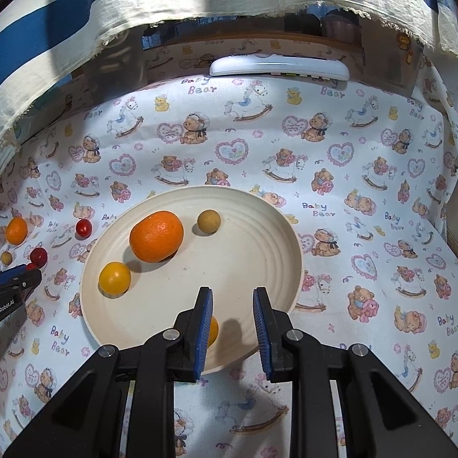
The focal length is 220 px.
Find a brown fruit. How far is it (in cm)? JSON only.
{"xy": [209, 222], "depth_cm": 20.4}
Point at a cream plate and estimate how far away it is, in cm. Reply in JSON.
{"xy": [233, 268], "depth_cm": 18.4}
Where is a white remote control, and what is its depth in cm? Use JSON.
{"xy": [279, 67], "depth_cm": 15.3}
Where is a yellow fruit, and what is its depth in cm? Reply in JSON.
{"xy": [114, 278], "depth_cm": 15.8}
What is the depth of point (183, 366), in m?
0.066
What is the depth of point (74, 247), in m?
0.226
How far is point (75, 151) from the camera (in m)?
0.204
